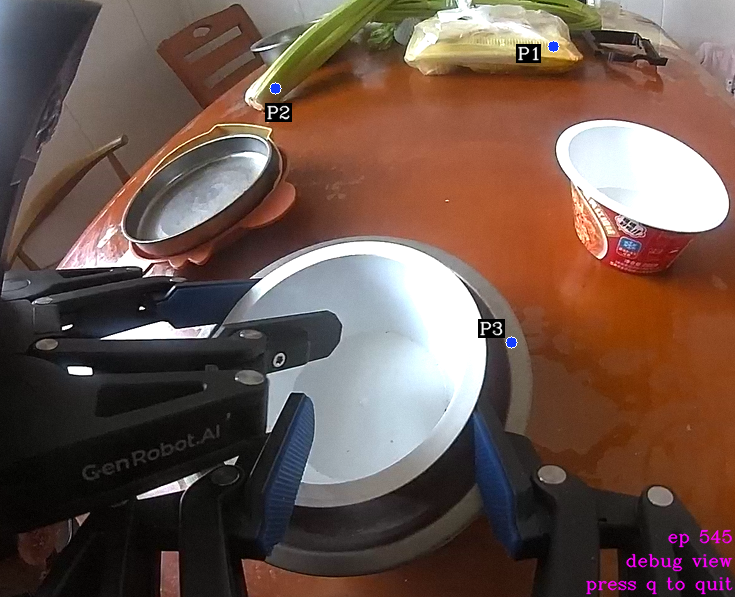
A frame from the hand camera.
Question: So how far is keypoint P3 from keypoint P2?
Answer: 454 mm.

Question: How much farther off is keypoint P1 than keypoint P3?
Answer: 198 mm.

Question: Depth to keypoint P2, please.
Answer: 432 mm.

